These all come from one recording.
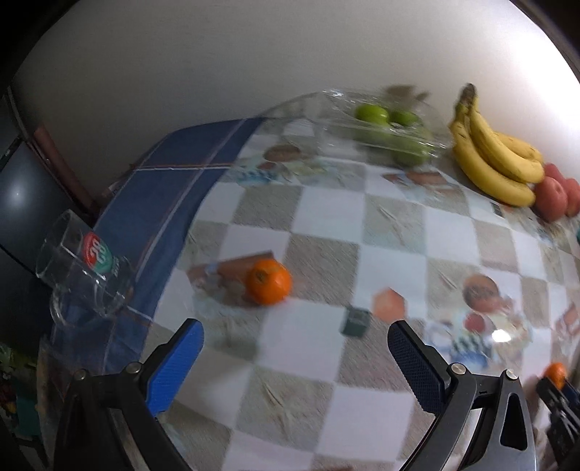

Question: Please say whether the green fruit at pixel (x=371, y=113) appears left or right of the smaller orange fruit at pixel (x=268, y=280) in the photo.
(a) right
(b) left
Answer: (a) right

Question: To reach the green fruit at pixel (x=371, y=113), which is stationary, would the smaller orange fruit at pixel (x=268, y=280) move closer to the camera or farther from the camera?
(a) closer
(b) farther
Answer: (b) farther

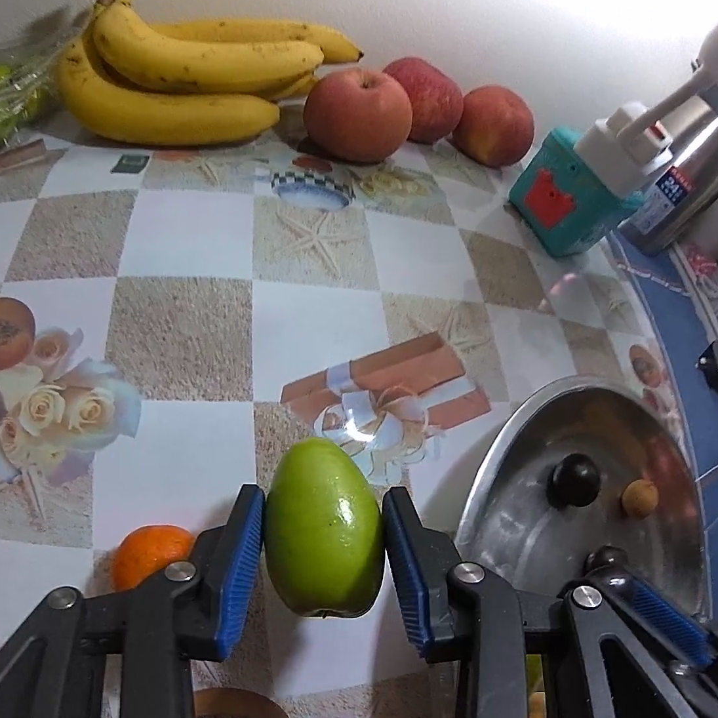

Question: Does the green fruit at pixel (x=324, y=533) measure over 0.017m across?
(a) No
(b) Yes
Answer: (b) Yes

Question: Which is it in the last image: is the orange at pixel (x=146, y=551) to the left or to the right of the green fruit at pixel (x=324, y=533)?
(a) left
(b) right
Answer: (a) left

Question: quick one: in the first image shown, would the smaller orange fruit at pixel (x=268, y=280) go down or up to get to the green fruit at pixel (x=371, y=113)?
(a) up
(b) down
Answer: (a) up

